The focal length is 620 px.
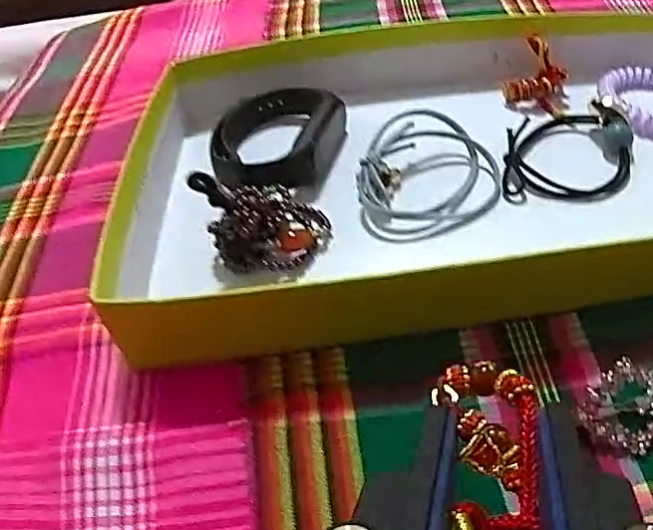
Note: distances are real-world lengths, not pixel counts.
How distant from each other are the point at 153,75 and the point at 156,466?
242 mm

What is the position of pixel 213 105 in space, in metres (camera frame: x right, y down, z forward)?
(-0.057, -0.075, 0.286)

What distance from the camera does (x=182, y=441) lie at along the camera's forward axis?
17.9cm

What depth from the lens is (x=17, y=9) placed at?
1.765 feet

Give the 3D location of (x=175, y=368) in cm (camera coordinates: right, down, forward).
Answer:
(-5.1, 3.3, 19.7)

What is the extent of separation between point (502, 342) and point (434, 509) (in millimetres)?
110

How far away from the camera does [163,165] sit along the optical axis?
25.8 cm

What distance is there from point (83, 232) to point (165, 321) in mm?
98

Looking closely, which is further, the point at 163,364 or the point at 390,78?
the point at 390,78

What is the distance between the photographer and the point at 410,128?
0.818ft

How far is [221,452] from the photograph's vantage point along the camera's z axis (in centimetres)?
17.4

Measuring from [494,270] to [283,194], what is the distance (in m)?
0.09

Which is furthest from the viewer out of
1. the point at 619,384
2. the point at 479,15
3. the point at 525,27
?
the point at 479,15

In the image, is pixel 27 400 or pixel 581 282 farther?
pixel 27 400

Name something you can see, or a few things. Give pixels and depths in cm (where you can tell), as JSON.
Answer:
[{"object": "yellow-rimmed tray", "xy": [484, 312], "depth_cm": 18.4}, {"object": "red beaded cord charm", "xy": [498, 476]}]

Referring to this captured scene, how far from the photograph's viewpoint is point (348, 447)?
170mm

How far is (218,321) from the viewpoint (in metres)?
0.18

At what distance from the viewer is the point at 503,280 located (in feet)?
0.56
